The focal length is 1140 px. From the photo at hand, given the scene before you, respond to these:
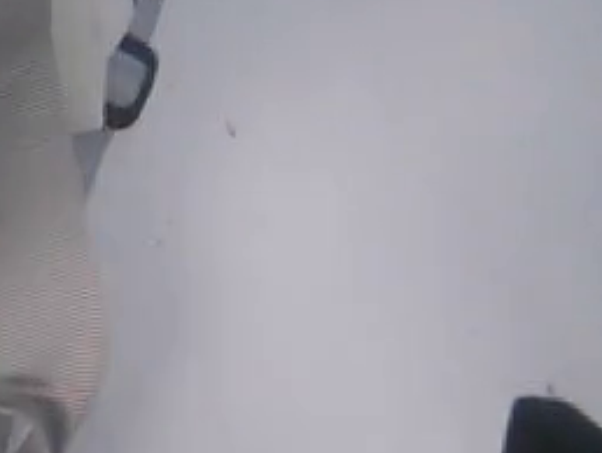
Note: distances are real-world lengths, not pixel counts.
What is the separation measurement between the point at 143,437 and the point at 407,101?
186mm

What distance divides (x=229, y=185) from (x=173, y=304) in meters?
0.049

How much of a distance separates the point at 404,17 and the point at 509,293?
117 millimetres

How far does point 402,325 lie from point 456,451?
0.151 feet

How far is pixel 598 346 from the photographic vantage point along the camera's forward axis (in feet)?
1.588

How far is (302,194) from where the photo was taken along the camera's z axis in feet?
1.296

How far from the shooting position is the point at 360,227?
410 mm

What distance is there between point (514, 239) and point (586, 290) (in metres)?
0.045

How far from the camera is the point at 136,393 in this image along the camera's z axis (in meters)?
0.326

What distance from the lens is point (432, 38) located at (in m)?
0.474

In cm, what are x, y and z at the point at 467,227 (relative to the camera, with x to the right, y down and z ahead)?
(6.4, 0.0, 45.0)

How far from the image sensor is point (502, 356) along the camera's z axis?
44.1 cm

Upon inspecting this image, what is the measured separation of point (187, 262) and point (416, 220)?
4.40 inches

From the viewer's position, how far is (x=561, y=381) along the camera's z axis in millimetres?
460

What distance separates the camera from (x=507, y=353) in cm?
44.3

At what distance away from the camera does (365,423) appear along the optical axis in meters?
0.382

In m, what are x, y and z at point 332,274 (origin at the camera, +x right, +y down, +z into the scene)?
(0.010, 0.016, 0.393)

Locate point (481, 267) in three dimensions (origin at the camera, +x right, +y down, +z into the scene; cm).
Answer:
(6.8, 1.5, 44.8)

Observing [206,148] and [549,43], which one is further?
[549,43]
